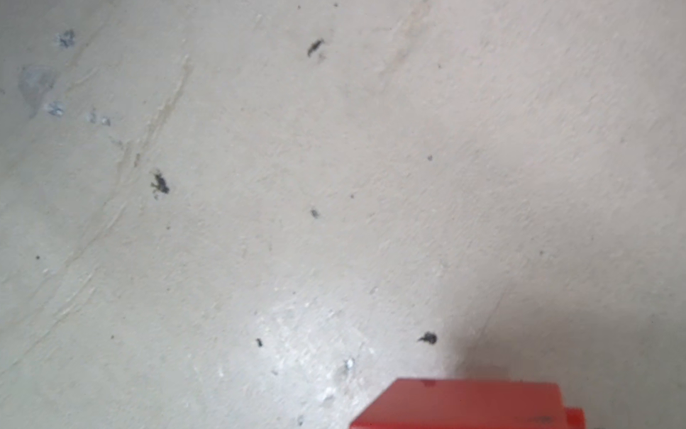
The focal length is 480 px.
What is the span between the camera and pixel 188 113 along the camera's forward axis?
0.171 metres

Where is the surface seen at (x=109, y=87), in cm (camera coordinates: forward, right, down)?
(18.6, -7.4, -4.0)

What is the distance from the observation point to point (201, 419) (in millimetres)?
161

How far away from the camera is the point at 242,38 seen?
165mm

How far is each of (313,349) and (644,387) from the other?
0.091m

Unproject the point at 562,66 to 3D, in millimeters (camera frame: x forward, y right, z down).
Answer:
(120, 60, -38)

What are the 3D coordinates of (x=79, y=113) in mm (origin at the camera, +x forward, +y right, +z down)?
(190, -84, -33)

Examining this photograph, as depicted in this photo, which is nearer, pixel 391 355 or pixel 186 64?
pixel 391 355

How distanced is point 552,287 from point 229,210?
0.100 metres

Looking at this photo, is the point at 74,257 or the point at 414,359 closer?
the point at 414,359

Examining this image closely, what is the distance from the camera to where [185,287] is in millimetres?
167

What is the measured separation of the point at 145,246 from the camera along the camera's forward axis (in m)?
0.175

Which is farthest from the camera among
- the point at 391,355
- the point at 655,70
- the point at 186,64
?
the point at 186,64

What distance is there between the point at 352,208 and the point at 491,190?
0.135 ft

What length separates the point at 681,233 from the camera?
10.4 centimetres

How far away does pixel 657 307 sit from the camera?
10.6 cm

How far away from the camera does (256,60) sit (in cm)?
16.2

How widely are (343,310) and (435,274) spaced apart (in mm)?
29

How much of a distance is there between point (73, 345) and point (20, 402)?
0.026 metres

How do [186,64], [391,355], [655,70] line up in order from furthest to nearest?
[186,64] → [391,355] → [655,70]

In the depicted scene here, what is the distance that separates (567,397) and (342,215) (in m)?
0.078

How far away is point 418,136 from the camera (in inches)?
5.39

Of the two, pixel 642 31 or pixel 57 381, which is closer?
pixel 642 31
